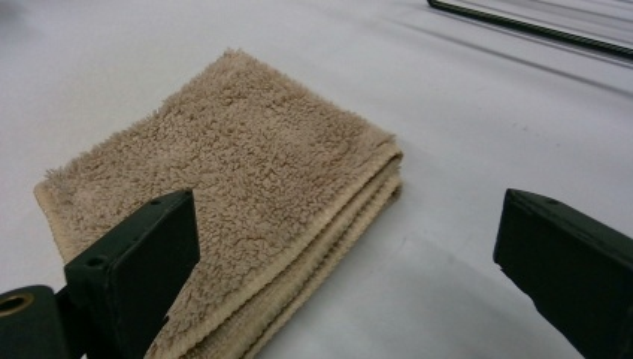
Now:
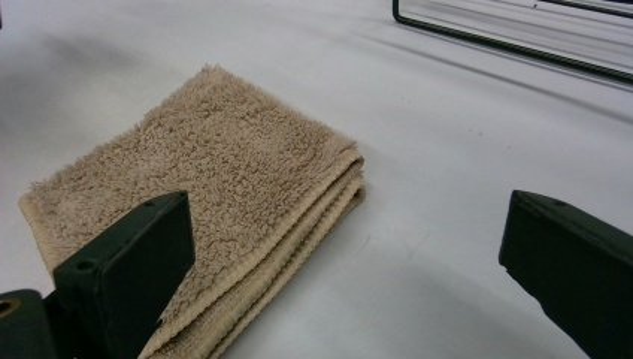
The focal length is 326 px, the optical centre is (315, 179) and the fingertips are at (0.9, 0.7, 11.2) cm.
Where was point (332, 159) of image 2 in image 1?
[369, 153]
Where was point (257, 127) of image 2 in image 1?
[284, 117]
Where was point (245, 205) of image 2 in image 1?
[274, 201]
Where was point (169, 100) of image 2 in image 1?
[189, 86]
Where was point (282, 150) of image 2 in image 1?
[313, 142]
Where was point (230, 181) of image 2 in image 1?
[257, 175]
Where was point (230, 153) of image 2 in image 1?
[256, 144]
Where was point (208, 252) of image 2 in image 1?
[234, 250]
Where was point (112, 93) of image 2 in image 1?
[129, 77]
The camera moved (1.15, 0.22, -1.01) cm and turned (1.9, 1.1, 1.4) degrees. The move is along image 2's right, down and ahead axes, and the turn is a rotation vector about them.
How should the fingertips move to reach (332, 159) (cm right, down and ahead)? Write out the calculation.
Match in image 1: (369, 153)
Lens distortion: small
Corrected for the turn = (369, 153) rotated by (-1.9, -1.1, -1.4) degrees = (362, 163)
Disparity in x = 362 - 332 = 30 px
Pixels from centre = 362 - 315 = 47 px
Depth = (focal length * move right - pixels from centre * move ahead) / disparity = (326 * 1.15 - 47 * (-1.01)) / 30 = (374.9 - (-47.47)) / 30 = 422.37 / 30 = 14.1 cm
Right of the camera = (x - centre x) * depth / focal length = (332 - 315) * 14.1 / 326 = 0.7 cm
Down from the camera = (y - centre y) * depth / focal length = (159 - 179) * 14.1 / 326 = -0.9 cm
From the fingertips = (right, down, depth) - fingertips = (0.7, -0.9, 14.1) - (0.9, 0.7, 11.2) = (-0.2, -1.6, 2.9) cm
Between the fingers? no
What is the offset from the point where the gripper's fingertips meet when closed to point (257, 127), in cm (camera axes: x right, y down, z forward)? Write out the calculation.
Match in image 1: (284, 117)
Lens distortion: small
Corrected for the turn = (284, 117) rotated by (-1.9, -1.1, -1.4) degrees = (276, 129)
Disparity in x = 276 - 257 = 19 px
Pixels from centre = 276 - 315 = -39 px
Depth = (focal length * move right - pixels from centre * move ahead) / disparity = (326 * 1.15 - (-39) * (-1.01)) / 19 = (374.9 - 39.39) / 19 = 335.51 / 19 = 17.7 cm
Right of the camera = (x - centre x) * depth / focal length = (257 - 315) * 17.7 / 326 = -3.1 cm
Down from the camera = (y - centre y) * depth / focal length = (127 - 179) * 17.7 / 326 = -2.8 cm
From the fingertips = (right, down, depth) - fingertips = (-3.1, -2.8, 17.7) - (0.9, 0.7, 11.2) = (-4.0, -3.5, 6.5) cm
Between the fingers? no
